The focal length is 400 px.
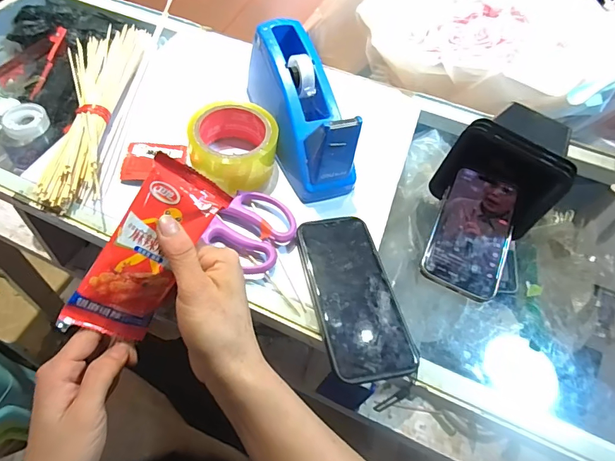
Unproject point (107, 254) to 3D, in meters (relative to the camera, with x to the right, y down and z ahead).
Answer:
(-0.143, 0.017, 0.270)

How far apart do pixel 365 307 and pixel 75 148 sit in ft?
1.15

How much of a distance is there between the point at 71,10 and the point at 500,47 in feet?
2.53

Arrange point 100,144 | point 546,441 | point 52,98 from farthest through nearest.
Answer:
point 52,98 > point 100,144 > point 546,441

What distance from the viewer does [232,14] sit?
0.81 m

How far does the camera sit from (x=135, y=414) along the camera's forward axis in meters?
0.46

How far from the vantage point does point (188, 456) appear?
487mm

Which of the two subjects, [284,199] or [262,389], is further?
[284,199]

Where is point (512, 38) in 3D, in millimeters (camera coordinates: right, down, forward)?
(374, -359, 758)

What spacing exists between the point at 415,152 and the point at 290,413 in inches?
15.82

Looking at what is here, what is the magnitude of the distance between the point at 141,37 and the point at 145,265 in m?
0.44

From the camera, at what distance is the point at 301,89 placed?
438 millimetres

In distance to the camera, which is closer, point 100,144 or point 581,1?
point 100,144

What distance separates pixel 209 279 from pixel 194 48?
1.664ft

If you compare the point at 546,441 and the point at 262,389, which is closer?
the point at 262,389

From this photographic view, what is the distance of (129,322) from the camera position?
0.29 meters

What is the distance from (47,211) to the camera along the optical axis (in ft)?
1.31

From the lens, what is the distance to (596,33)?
32.09 inches

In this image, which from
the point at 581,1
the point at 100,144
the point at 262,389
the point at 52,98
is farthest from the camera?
the point at 581,1

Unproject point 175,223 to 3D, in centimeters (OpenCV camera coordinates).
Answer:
(-9.4, -0.6, 27.3)

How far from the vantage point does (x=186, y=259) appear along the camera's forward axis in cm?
26.3

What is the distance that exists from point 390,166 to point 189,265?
32.9cm

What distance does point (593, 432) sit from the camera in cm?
40.0
